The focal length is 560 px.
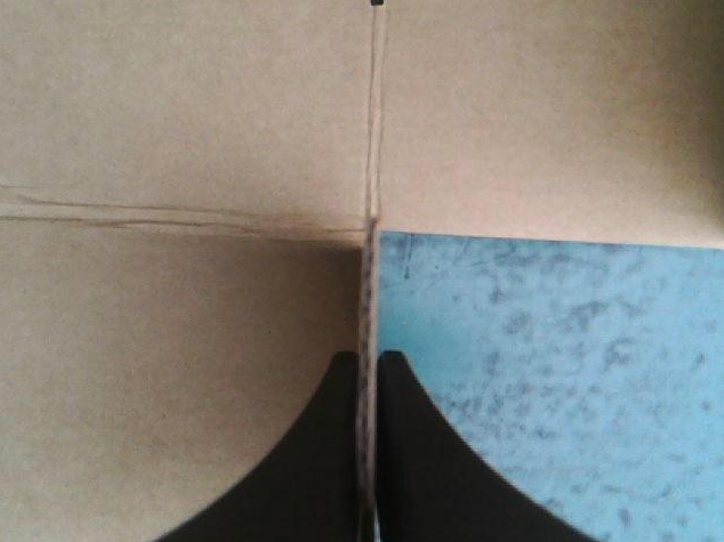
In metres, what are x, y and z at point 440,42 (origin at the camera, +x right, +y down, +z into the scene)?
(0.022, -0.065, 0.158)

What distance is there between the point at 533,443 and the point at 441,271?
2.31 inches

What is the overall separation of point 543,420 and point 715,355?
0.191 ft

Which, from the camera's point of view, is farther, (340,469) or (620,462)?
(620,462)

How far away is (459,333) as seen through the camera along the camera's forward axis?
16.5cm

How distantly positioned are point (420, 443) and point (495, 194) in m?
0.097

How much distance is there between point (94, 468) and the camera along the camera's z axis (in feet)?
0.495

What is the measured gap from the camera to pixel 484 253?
0.540 feet

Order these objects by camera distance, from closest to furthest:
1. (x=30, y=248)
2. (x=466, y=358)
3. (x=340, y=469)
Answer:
(x=340, y=469), (x=30, y=248), (x=466, y=358)

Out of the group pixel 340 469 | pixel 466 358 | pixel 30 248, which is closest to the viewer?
pixel 340 469

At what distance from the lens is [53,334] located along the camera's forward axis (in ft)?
0.484

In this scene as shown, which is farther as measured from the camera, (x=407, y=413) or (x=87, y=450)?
(x=87, y=450)

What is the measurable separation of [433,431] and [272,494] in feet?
0.091

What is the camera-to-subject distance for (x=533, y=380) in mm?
170

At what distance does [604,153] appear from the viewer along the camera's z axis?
0.166 m

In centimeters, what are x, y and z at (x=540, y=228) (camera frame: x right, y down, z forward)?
(5.2, -1.2, 16.6)

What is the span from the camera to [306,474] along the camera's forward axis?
76 mm

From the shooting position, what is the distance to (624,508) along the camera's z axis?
17.7 cm

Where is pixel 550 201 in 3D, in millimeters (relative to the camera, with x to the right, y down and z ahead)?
(55, -21, 165)

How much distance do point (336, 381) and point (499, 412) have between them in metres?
0.083

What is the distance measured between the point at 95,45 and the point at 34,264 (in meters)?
0.059

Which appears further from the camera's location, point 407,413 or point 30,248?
point 30,248

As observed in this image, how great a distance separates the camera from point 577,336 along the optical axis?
0.559ft
